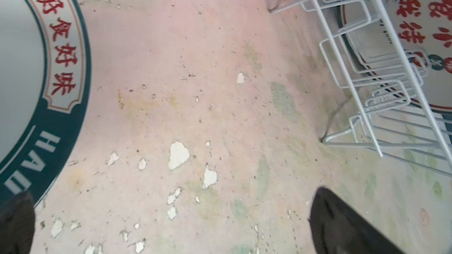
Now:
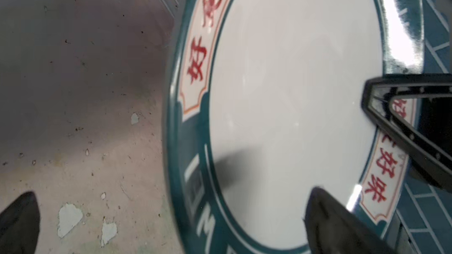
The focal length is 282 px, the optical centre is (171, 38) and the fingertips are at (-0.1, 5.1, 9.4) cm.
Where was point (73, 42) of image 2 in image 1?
out of view
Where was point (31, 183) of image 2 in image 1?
[150, 114]
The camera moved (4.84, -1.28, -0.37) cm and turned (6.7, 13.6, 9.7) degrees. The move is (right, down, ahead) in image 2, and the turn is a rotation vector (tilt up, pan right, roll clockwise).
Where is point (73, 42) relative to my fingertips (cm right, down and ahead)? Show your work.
Match in image 1: out of view, so can't triangulate
Estimated depth ≈ 28.3 cm
Right of the camera = (x - centre x) × depth / focal length = (73 - 171) × 28.3 / 282 = -9.8 cm
Down from the camera = (y - centre y) × depth / focal length = (42 - 38) × 28.3 / 282 = 0.4 cm
From the fingertips = (right, down, depth) - fingertips = (-9.8, 0.4, 28.3) - (-0.1, 5.1, 9.4) = (-9.7, -4.7, 18.9) cm
Would the fingertips close on that exact spot? no
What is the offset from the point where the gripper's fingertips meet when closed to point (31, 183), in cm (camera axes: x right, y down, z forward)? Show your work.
Match in image 1: (150, 114)
Lens distortion: small
Without the rotation = (150, 114) rotated by (-6.7, -13.6, -9.7) degrees = (96, 164)
Parallax in x = 96 - 31 = 65 px
Pixels from centre = 96 - 171 = -75 px
Depth = (focal length × move right - pixels from centre × move ahead) / parallax = (282 × 4.84 - (-75) × (-0.37)) / 65 = (1364.88 - 27.75) / 65 = 1337.13 / 65 = 20.6 cm
Right of the camera ≈ -10.1 cm
Down from the camera ≈ 9.8 cm
From the fingertips = (right, down, depth) - fingertips = (-10.1, 9.8, 20.6) - (-0.1, 5.1, 9.4) = (-10.0, 4.7, 11.2) cm
Would the fingertips close on that exact spot? no
